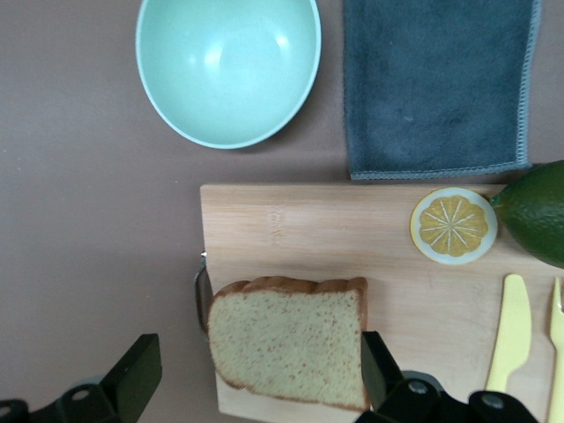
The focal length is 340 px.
<question>Distance, the yellow plastic knife at <509, 330> to the lemon slice at <452, 225>?
A: 3.2 cm
B: 9.2 cm
C: 15.6 cm
D: 5.4 cm</question>
<answer>B</answer>
<question>How far off is point <357, 100> from point <441, 265>?
A: 3.6 cm
B: 14.0 cm
C: 8.9 cm
D: 5.7 cm</question>
<answer>B</answer>
<question>Estimate the distance from the camera to the yellow plastic knife at <509, 330>.
A: 25.4 cm
B: 44.1 cm</question>
<answer>A</answer>
